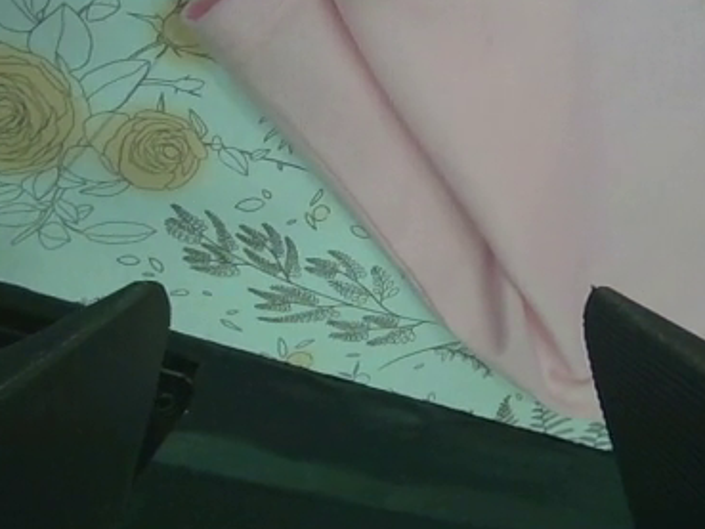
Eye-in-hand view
As for the surface at [253, 413] and the surface at [104, 16], the farther away is the surface at [253, 413].
As for the surface at [543, 340] and the surface at [577, 21], the farther away is the surface at [543, 340].
As for the surface at [270, 75] and the surface at [299, 306], the farther away is the surface at [299, 306].
The surface at [98, 214] is at a depth of 8.9 inches.
Going straight from the surface at [543, 340] to the surface at [98, 214] covers 7.0 inches.
The distance separating the surface at [270, 75] and the surface at [577, 21] is roughly 3.9 inches.
As the crow flies, the surface at [104, 16] to the surface at [299, 306] is 4.7 inches.
